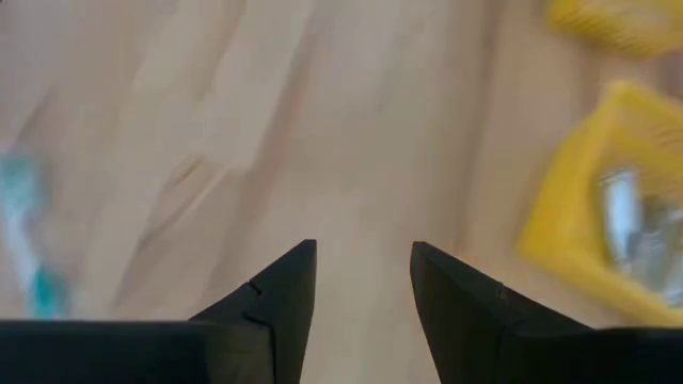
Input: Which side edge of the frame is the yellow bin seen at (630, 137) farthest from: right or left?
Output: left
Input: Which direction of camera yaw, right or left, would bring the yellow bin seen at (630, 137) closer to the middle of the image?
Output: right
